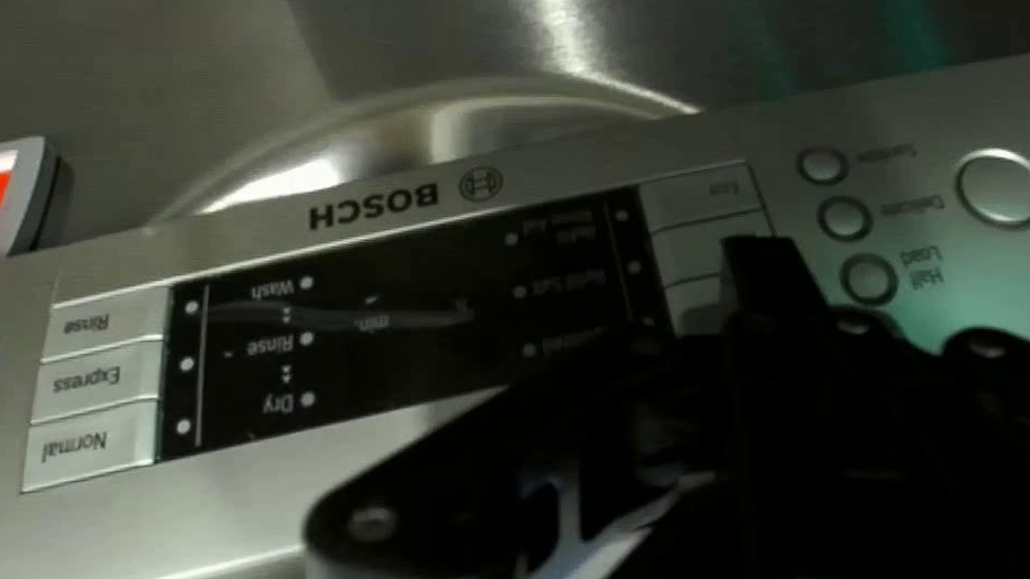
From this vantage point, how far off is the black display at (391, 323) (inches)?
7.6

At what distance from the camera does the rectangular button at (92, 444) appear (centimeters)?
18.3

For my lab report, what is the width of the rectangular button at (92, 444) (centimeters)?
1.4

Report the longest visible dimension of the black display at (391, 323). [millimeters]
119

